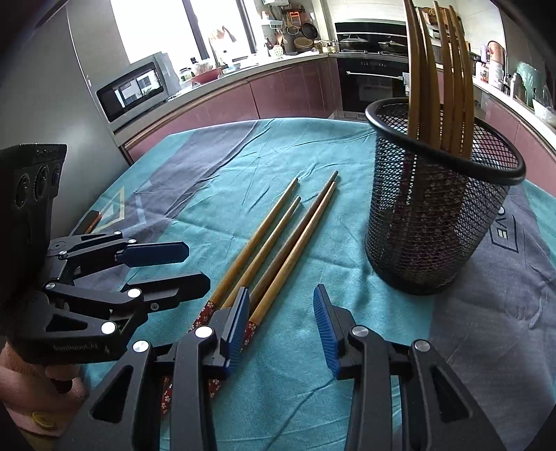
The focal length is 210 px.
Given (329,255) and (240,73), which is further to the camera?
(240,73)

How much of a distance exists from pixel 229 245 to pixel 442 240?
15.2 cm

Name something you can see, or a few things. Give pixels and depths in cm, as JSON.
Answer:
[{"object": "microwave", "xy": [136, 88], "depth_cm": 54.9}]

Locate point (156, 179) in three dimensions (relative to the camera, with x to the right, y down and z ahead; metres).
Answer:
(-0.204, -0.101, 0.300)

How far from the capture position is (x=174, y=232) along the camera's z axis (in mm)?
201

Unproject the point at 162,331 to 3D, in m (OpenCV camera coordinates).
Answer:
(-0.089, 0.069, 0.133)

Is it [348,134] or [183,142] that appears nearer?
[348,134]

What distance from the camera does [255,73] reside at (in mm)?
881

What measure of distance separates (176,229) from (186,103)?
71.5 centimetres

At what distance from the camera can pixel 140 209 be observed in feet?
0.83

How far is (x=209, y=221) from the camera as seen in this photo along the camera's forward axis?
200 millimetres

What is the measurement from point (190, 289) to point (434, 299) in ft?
0.51

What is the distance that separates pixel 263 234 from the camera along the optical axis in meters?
0.17

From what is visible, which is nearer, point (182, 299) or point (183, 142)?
point (182, 299)

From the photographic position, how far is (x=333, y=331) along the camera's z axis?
7.9 cm

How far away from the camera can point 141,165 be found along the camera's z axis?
1.227 ft

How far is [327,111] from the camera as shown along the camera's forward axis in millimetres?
1851

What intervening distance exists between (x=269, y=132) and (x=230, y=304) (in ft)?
0.86
